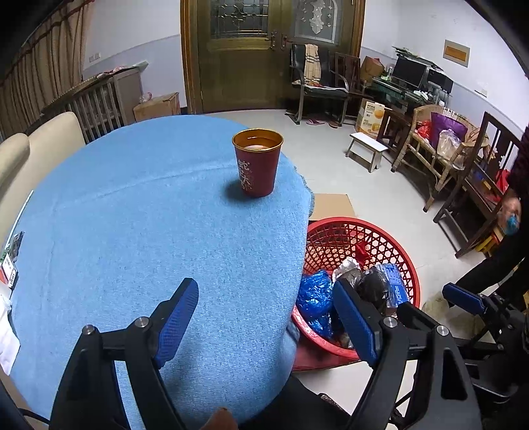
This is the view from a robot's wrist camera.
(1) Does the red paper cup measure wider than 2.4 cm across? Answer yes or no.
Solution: yes
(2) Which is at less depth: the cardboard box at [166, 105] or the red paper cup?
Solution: It looks like the red paper cup is nearer.
